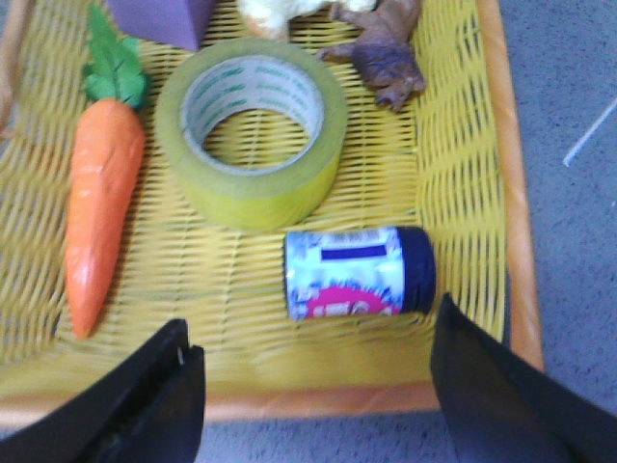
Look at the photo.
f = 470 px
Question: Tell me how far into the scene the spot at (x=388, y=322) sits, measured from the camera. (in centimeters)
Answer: approximately 26.6 cm

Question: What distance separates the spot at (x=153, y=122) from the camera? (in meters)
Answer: approximately 0.340 m

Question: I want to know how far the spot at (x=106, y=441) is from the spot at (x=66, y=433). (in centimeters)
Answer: approximately 0.6 cm

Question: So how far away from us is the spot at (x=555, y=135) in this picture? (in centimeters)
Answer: approximately 33.9 cm

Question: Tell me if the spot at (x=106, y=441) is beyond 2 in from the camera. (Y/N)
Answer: Y

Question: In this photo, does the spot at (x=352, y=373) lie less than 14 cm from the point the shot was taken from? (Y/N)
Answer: N

